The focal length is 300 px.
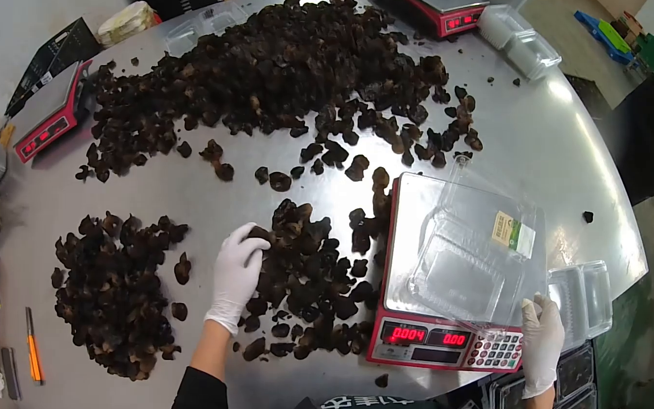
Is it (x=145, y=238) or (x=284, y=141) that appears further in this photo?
(x=284, y=141)

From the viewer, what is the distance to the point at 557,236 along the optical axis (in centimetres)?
54.8

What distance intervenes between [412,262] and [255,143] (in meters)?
0.41

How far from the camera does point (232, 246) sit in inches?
16.51

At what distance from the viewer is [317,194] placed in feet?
1.89

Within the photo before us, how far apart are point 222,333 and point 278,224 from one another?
225 millimetres

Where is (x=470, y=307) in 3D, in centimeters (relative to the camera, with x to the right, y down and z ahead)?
(21.9, 15.0, 39.4)

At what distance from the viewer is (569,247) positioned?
0.55m

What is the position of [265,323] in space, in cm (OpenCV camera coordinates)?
(-10.9, 20.5, 48.4)

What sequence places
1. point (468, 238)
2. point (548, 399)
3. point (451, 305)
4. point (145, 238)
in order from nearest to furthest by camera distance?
point (548, 399)
point (451, 305)
point (468, 238)
point (145, 238)

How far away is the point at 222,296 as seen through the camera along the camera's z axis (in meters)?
0.38

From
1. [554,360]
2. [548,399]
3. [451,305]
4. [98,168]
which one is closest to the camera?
[548,399]

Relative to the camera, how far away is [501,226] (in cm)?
44.5

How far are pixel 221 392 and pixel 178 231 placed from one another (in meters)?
0.32

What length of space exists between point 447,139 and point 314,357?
525 mm

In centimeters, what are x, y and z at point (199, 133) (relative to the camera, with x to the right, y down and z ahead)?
(-29.7, -17.6, 64.5)

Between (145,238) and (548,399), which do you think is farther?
(145,238)

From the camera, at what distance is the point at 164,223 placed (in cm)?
54.7

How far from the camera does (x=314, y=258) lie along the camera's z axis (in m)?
0.51

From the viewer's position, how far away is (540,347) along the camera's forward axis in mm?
267

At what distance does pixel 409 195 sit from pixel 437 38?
63.9cm

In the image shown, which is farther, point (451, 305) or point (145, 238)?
point (145, 238)

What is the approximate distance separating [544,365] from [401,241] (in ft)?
0.91
